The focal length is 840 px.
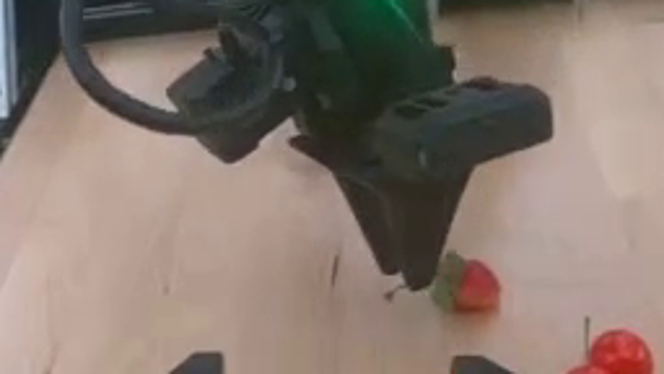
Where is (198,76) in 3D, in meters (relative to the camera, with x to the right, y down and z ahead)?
(-0.055, -0.044, 0.345)

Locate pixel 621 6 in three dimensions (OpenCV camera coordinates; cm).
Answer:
(20.5, -12.7, 63.4)

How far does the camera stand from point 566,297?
410mm

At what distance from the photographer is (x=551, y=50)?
23.45 inches

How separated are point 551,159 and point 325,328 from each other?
0.582 feet

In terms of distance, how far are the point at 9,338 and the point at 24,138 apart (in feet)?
0.678

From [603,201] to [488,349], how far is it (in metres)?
0.124

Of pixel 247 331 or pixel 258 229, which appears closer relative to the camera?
pixel 247 331

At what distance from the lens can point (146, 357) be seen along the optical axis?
1.333 feet

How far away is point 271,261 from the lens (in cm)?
45.4

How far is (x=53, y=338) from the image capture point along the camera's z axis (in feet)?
1.391

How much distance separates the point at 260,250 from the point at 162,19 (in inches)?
11.73

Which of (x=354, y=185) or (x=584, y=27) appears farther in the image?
(x=584, y=27)

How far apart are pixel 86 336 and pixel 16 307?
0.173 ft

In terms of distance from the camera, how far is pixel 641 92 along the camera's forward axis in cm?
54.2

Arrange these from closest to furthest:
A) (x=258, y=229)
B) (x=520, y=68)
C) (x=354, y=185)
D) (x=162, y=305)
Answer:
1. (x=354, y=185)
2. (x=162, y=305)
3. (x=258, y=229)
4. (x=520, y=68)

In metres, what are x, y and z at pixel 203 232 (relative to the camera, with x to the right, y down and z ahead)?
(-0.075, 0.027, 0.482)

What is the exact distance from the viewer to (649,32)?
0.601m

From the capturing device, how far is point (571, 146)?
1.660 feet

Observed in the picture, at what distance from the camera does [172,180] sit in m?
0.527

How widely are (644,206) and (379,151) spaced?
0.675ft

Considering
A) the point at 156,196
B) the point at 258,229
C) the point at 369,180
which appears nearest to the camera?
the point at 369,180

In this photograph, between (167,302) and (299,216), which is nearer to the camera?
(167,302)
